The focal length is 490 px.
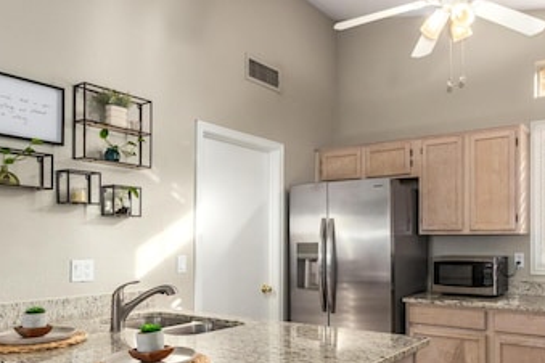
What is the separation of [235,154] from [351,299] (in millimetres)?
1457

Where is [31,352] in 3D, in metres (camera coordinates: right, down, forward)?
(-0.87, 0.64, 1.89)

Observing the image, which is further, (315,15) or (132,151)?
(315,15)

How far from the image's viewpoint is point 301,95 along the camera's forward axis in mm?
4555

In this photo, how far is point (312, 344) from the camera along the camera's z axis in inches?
71.1

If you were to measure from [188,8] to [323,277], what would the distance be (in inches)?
85.6

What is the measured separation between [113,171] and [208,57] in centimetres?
115

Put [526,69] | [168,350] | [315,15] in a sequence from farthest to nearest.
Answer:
[315,15]
[526,69]
[168,350]

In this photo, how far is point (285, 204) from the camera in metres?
4.21

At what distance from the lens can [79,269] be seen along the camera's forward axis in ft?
9.23

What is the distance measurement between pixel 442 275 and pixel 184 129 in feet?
7.18

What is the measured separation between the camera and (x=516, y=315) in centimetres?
303

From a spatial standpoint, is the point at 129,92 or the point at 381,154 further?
the point at 381,154

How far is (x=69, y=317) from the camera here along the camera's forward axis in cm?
273

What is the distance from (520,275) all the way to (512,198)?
675 mm

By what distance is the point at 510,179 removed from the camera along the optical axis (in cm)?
343

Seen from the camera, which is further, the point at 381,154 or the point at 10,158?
the point at 381,154

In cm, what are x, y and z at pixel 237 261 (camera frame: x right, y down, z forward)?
(-26, 63, 387)

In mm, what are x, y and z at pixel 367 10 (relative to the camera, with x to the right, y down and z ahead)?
(894, -1557, 4559)

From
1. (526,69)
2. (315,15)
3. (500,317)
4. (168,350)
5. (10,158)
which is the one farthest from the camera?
(315,15)

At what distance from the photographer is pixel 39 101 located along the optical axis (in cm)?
272

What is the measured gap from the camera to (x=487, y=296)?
336 cm

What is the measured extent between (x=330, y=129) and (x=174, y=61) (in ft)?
6.31
